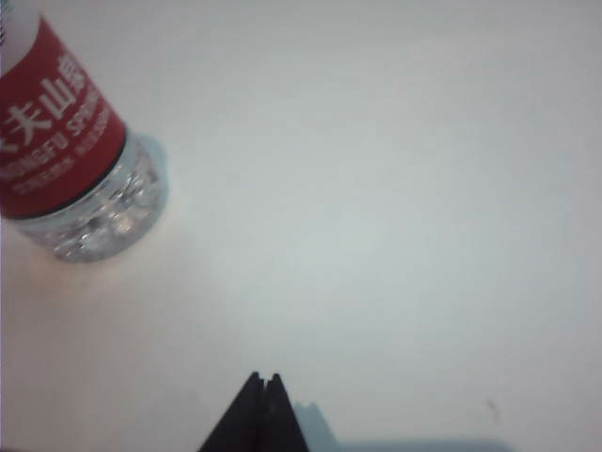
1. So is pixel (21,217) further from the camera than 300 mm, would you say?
no
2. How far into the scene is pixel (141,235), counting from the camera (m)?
0.193
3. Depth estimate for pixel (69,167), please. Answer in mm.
144
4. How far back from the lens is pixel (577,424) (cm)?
12.1
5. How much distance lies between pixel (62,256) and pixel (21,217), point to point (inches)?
1.4
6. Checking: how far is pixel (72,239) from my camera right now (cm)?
16.9
